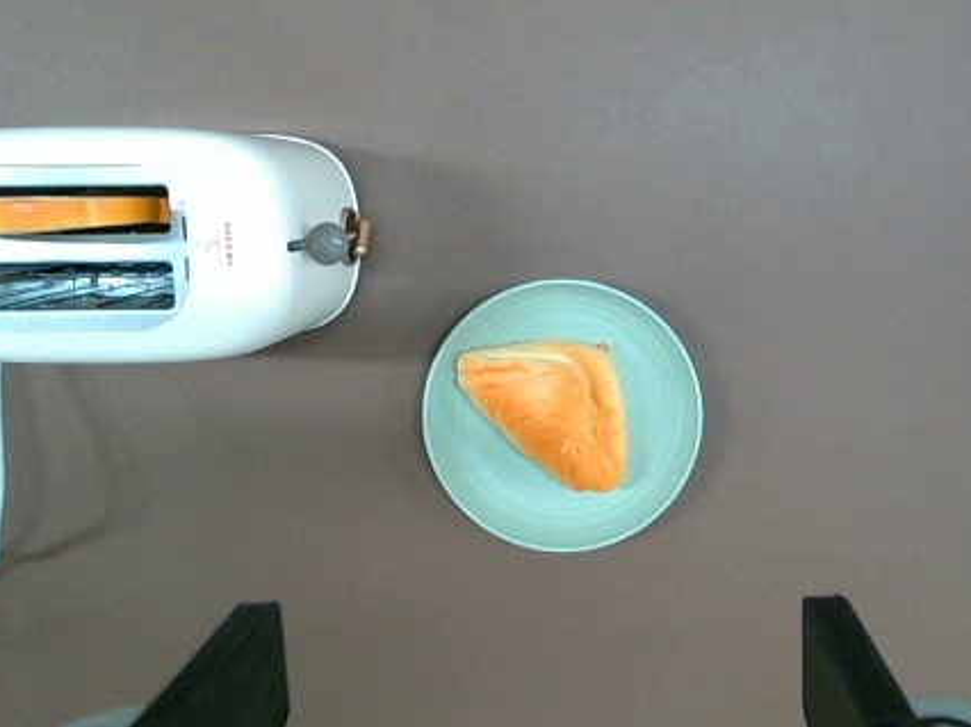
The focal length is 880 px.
The lateral and vertical move bringing the gripper in line with the cream-white two-slot toaster is 18.6 centimetres to the left and 3.7 centimetres up.
The fingertips will meet the small grey toaster button after a gripper-frame move of 14.8 centimetres to the left, 3.7 centimetres up and 35.4 centimetres forward.
The separation between the fingertips and the golden triangular pastry measures 44.4 centimetres.
The forward distance from the fingertips along the gripper's pointing direction to the cream-white two-slot toaster is 32.1 centimetres.
